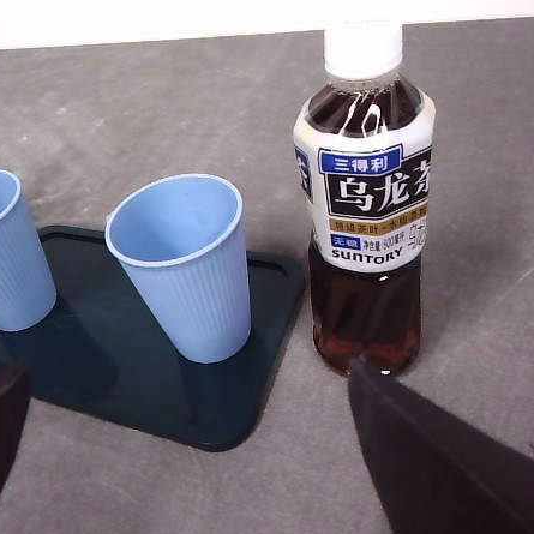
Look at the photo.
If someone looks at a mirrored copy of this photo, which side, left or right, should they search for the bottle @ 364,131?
Left.
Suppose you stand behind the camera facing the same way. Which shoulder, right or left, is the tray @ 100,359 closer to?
Left.
